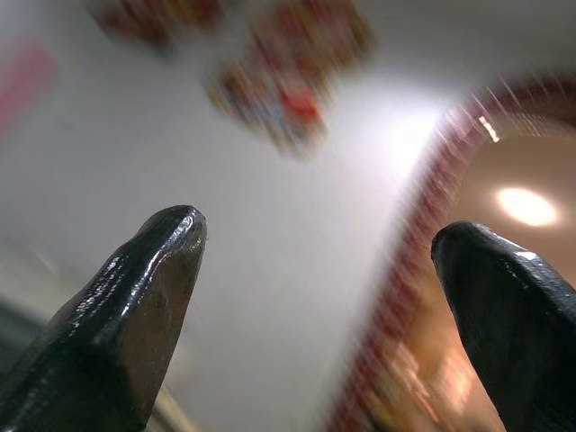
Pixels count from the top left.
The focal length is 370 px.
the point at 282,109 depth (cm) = 98.3
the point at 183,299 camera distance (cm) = 8.6
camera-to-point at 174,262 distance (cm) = 7.7
